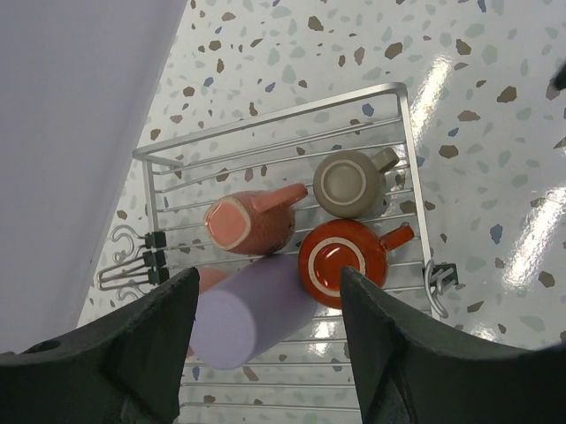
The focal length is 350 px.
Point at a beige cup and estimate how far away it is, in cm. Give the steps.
Location: (348, 183)
Edges: (313, 186), (384, 181)
Size in the image = sqrt((384 - 313)^2 + (186 - 181)^2) = 71 px
Actual size: about 6.3 cm
Distance from the camera = focal length * actual size / size in the image = 350 * 6.3 / 71 = 31.1 cm
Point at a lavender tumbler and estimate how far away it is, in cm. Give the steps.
Location: (260, 305)
Edges: (228, 278), (270, 346)
Size in the image = sqrt((270 - 228)^2 + (346 - 278)^2) = 80 px
Actual size: about 6.2 cm
Distance from the camera = focal length * actual size / size in the image = 350 * 6.2 / 80 = 27.1 cm
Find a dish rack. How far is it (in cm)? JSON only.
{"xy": [299, 382], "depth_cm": 40.9}
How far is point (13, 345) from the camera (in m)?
0.487
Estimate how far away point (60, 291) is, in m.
0.519
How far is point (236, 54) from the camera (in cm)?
45.0
